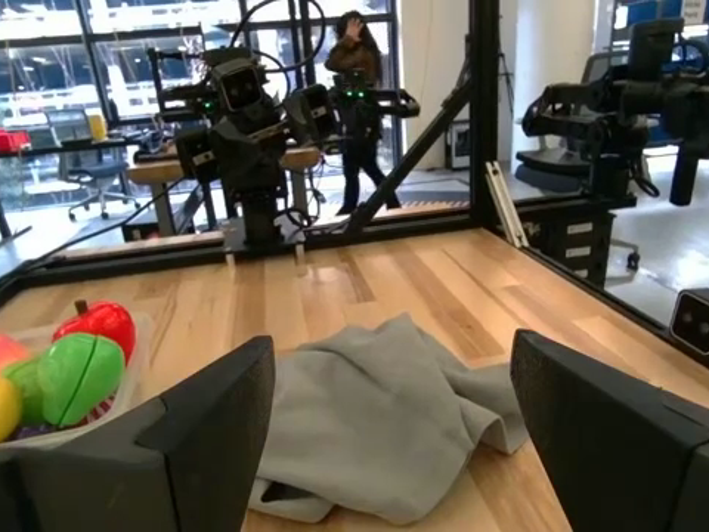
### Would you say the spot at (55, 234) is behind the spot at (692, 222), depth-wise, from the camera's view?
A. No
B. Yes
B. Yes

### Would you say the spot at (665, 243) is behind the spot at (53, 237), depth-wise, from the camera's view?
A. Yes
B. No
B. No

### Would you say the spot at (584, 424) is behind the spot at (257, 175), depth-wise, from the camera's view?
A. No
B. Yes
A. No

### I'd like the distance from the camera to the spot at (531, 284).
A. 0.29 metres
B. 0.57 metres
B. 0.57 metres

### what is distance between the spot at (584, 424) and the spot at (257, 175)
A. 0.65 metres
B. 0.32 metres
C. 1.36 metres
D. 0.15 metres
A. 0.65 metres

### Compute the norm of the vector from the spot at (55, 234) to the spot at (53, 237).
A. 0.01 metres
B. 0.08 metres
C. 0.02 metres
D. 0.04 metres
B. 0.08 metres

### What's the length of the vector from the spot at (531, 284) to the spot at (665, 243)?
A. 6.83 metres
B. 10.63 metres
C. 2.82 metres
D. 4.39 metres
C. 2.82 metres

